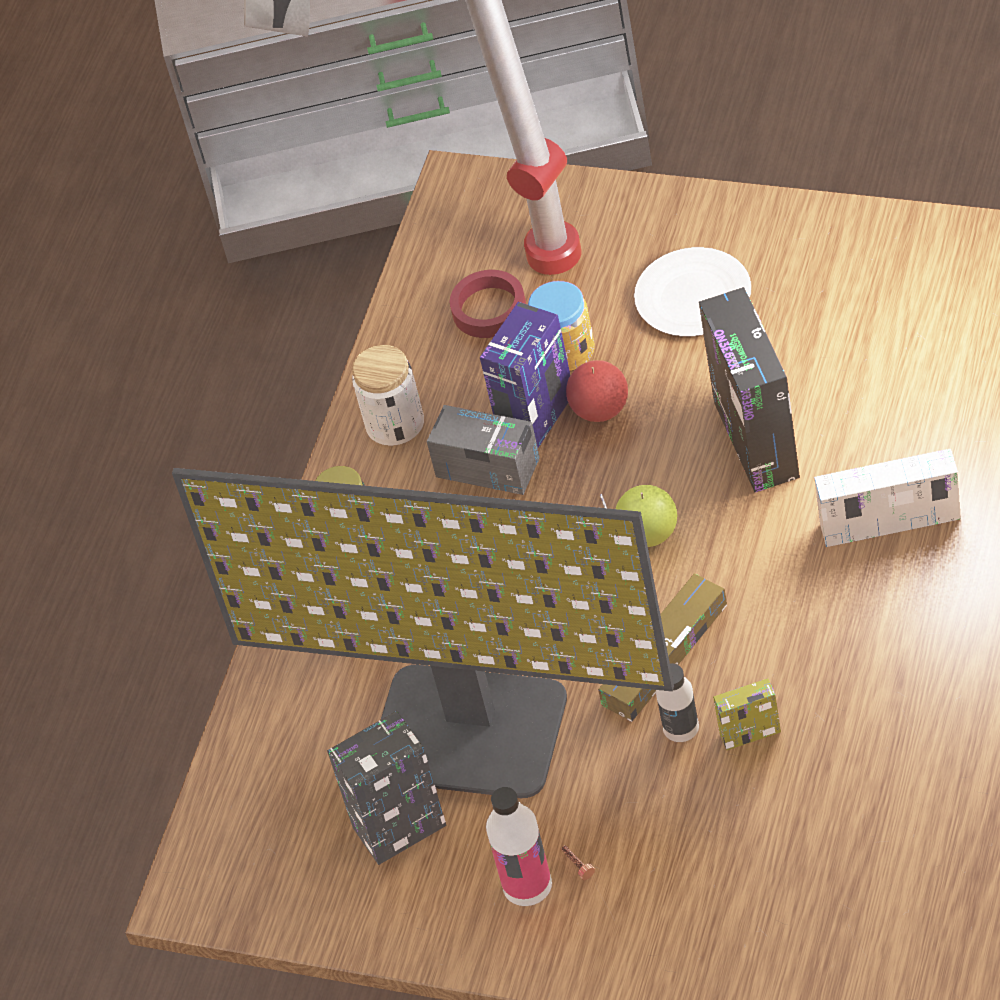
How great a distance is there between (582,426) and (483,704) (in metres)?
0.481

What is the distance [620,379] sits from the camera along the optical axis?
445.1 centimetres

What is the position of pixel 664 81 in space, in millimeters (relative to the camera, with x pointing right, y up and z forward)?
(269, 685, 5710)

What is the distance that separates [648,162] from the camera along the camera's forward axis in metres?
5.465

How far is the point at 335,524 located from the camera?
12.873ft

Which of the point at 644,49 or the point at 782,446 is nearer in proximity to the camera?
the point at 782,446

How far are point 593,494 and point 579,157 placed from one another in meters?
1.141

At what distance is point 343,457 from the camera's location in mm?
4517

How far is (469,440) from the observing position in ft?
14.452

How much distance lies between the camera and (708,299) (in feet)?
14.188

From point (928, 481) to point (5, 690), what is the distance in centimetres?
156.9

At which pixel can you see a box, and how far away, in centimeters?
(888, 497), 425.4 centimeters

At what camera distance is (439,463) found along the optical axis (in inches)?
174.97

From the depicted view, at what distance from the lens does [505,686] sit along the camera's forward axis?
424.3 cm

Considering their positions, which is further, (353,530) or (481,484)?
(481,484)

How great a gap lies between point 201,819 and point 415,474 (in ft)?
1.844

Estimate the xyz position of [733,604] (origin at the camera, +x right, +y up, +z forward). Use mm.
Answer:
(287, -128, 4280)

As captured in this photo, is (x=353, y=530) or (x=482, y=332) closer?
(x=353, y=530)
